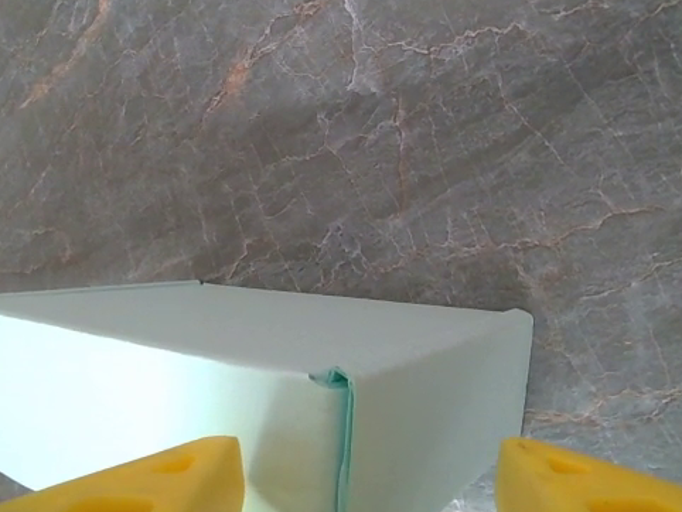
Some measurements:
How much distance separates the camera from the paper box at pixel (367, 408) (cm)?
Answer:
~9 cm
